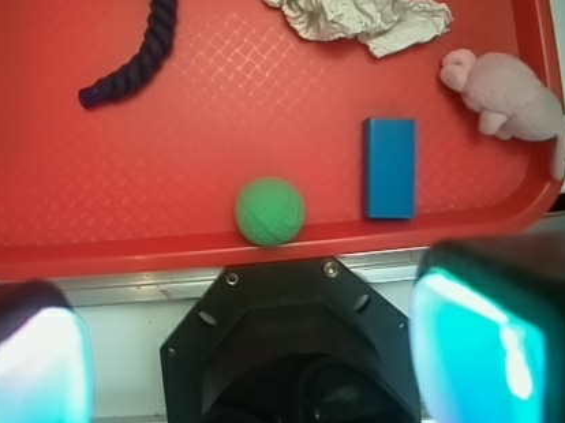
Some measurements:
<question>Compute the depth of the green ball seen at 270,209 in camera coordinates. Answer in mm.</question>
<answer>248 millimetres from the camera.</answer>
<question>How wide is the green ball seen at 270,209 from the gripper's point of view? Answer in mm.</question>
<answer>39 millimetres wide.</answer>
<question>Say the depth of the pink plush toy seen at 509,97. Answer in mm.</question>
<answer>It's about 252 millimetres away.</answer>
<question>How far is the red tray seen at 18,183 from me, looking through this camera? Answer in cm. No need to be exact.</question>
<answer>About 28 centimetres.</answer>
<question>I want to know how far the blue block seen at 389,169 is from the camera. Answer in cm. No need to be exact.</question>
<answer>I'd say 27 centimetres.</answer>
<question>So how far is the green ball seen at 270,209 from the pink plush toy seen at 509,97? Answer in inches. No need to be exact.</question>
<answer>Roughly 6 inches.</answer>
